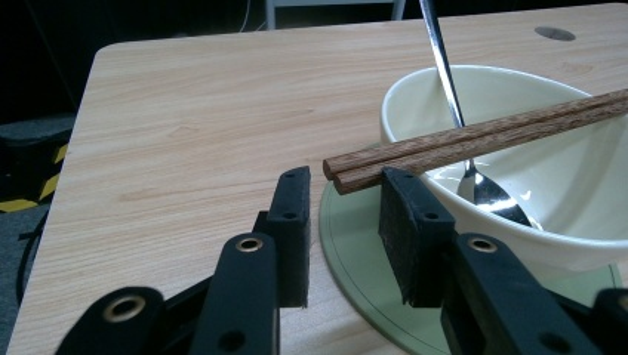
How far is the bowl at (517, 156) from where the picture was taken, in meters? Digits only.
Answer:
0.189
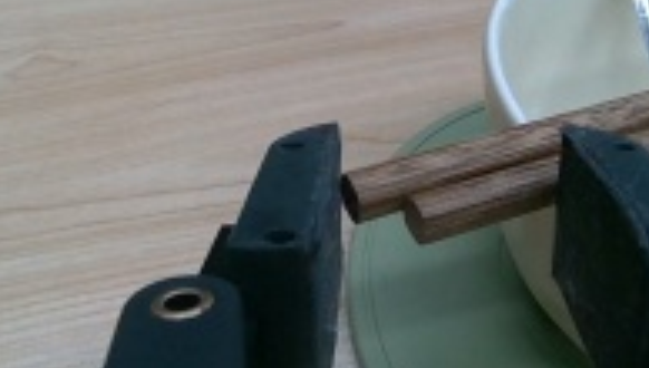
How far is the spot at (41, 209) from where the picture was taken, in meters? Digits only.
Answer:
0.198
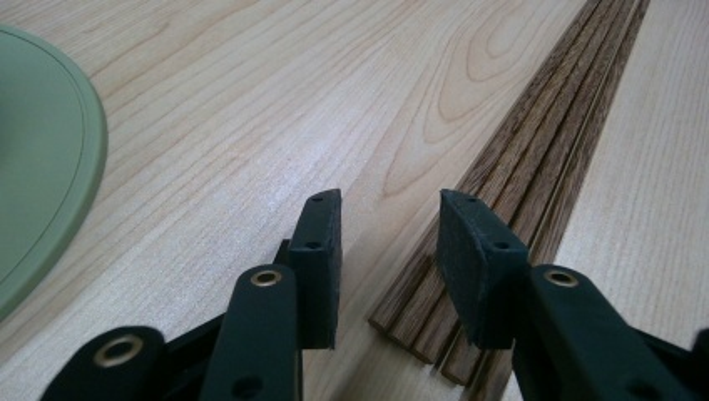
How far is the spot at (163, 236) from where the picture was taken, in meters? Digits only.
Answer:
0.115
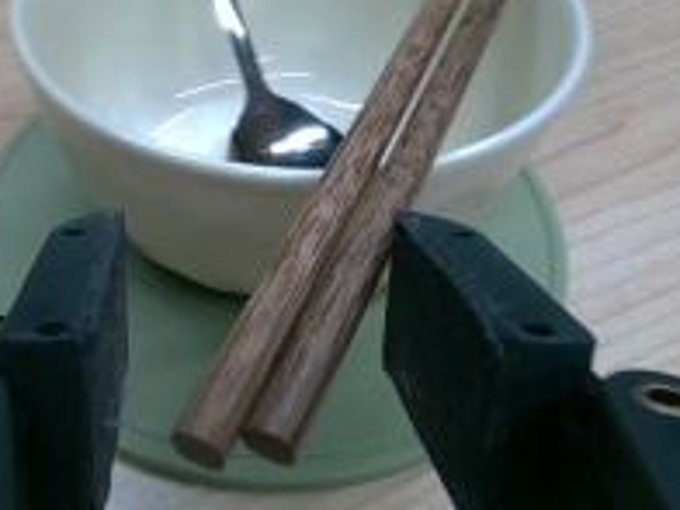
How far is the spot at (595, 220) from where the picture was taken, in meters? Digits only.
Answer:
0.229
